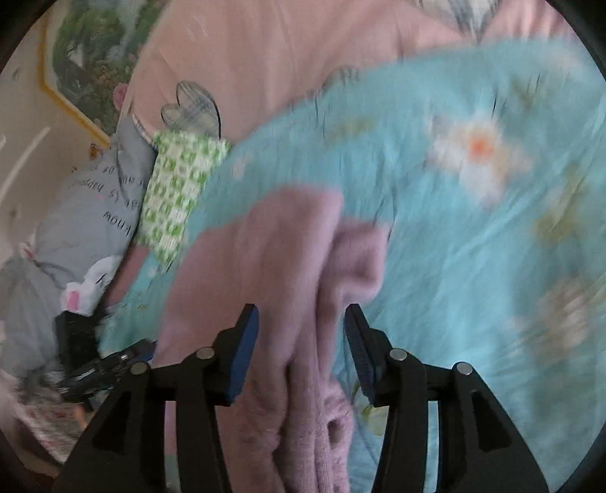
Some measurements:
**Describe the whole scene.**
A robot or hand-held gripper with two dark fingers is positioned over a bed, with a bunched-up piece of soft fabric between its fingers. Pillows and pink fabric lie toward the back of the bed, and a framed picture hangs on the wall at the upper left. Another black device is partly visible at the left.

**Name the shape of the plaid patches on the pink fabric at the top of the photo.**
Hearts

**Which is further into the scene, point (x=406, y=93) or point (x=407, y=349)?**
point (x=406, y=93)

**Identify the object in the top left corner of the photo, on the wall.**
It is a picture of greenery in a yellow or gold frame.

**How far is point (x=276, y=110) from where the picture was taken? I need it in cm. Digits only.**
39

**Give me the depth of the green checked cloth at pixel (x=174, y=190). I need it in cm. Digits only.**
50

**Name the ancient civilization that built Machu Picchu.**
Machu Picchu was built by the Inca civilization.

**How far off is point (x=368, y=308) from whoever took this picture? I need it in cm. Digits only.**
15

